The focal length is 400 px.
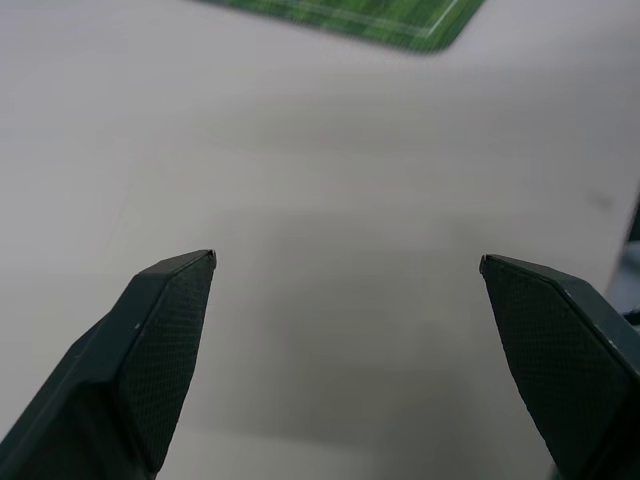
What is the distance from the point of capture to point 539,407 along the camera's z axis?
2.94 inches

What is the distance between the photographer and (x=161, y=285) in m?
0.071

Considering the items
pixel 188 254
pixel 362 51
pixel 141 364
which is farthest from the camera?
pixel 362 51

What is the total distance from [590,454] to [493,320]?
36 millimetres

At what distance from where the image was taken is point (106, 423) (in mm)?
58

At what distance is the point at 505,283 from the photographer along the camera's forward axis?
0.288ft

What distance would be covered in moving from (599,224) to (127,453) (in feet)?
0.477

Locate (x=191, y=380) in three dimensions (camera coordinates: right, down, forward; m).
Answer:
(-0.027, 0.029, 0.083)

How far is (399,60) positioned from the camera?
0.195m

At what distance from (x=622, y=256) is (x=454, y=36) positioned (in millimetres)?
139

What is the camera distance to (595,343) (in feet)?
0.199

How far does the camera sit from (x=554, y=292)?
0.071 metres

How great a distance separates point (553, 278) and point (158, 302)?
7.2cm

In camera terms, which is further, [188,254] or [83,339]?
[188,254]

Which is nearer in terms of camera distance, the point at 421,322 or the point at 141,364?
the point at 141,364

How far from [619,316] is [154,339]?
7.8cm

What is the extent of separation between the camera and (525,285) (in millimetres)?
80

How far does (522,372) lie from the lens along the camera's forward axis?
0.082m

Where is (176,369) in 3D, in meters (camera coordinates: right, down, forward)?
(-0.027, 0.024, 0.075)

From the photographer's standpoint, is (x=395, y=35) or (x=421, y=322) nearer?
(x=421, y=322)

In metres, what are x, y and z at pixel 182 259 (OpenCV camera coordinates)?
(-0.030, 0.004, 0.087)

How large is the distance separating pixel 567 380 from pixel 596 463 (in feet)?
0.041

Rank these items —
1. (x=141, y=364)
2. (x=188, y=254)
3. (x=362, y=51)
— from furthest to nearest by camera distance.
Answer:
(x=362, y=51), (x=188, y=254), (x=141, y=364)
